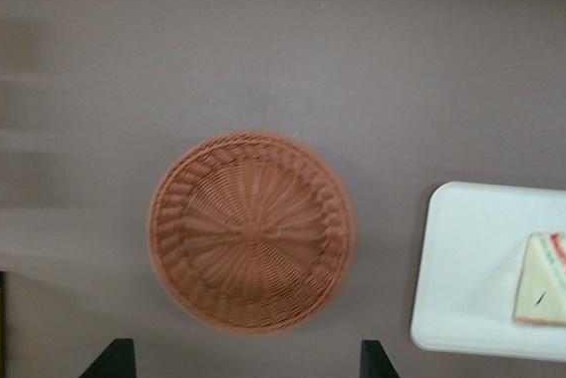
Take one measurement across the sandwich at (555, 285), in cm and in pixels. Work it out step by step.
Physical size ≈ 15.0 cm
Edges: (554, 326), (557, 234)
Size in pixels = √((557 - 554)² + (326 - 234)²) = 92 px
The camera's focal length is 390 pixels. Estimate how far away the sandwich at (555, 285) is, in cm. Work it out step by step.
Distance from the camera = focal length × physical size / size in pixels = 390 × 15.0 / 92 = 63.6 cm
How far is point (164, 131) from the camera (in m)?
0.58
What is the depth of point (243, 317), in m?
0.59
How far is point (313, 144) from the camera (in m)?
0.58
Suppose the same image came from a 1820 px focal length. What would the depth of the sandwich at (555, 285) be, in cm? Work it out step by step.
Distance from the camera = focal length × physical size / size in pixels = 1820 × 15.0 / 92 = 296.7 cm
